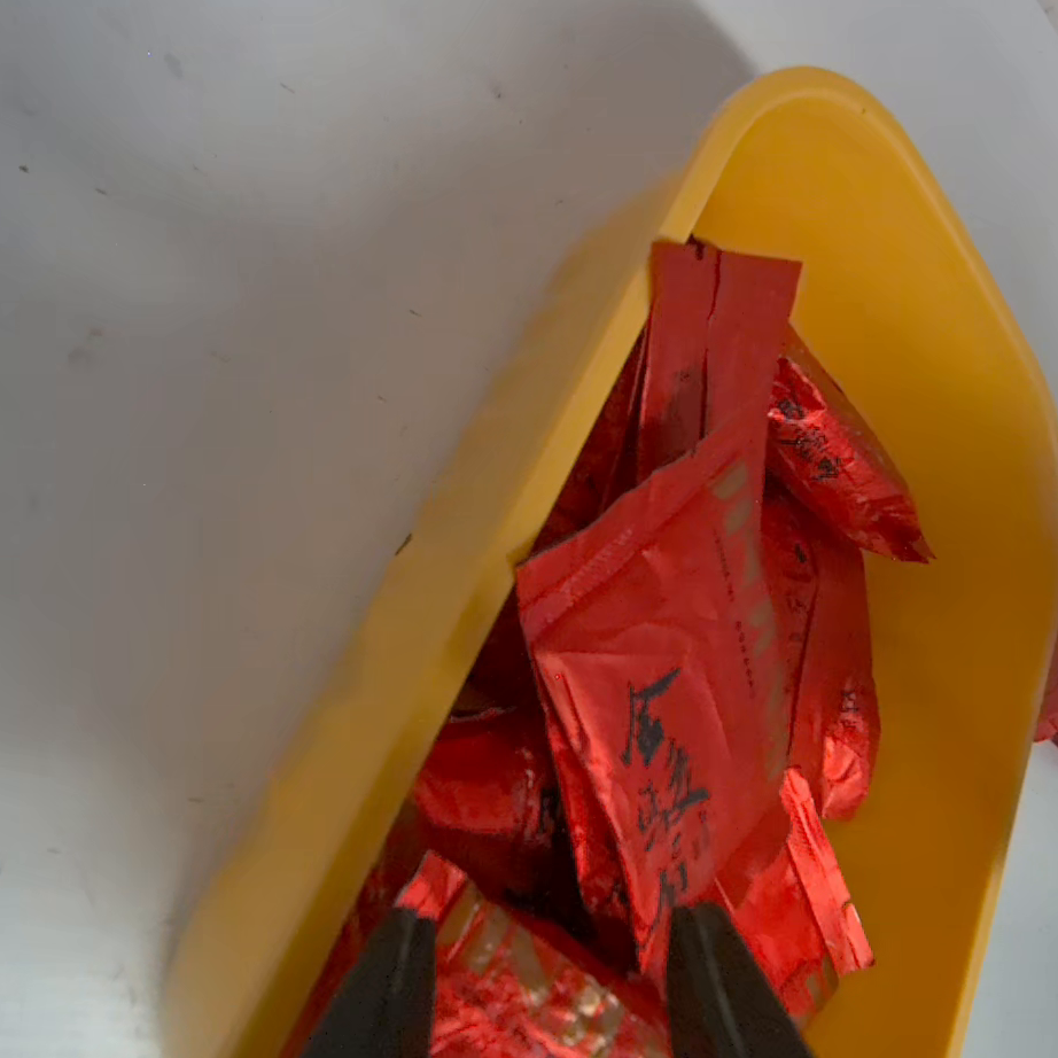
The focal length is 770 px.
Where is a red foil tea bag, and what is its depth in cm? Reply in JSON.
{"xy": [834, 466], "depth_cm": 18.8}
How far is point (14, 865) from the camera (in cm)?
13.0
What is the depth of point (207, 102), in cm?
15.1
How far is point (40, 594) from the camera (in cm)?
13.3
